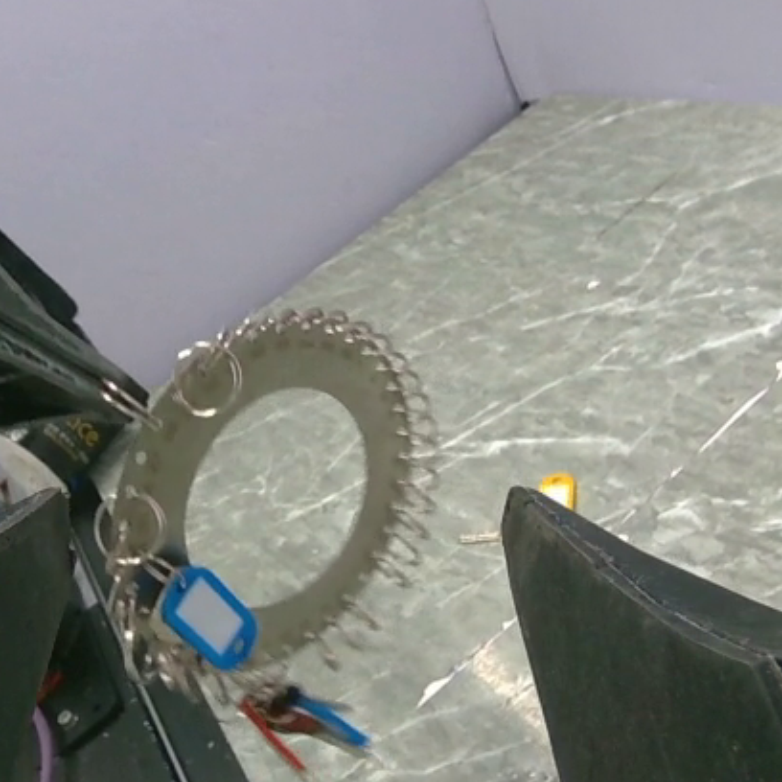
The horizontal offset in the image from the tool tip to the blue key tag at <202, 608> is 1 in to the left.
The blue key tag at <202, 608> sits 9 in from the camera.
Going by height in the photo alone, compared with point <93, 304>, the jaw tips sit lower.
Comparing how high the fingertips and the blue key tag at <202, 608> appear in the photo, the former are higher.
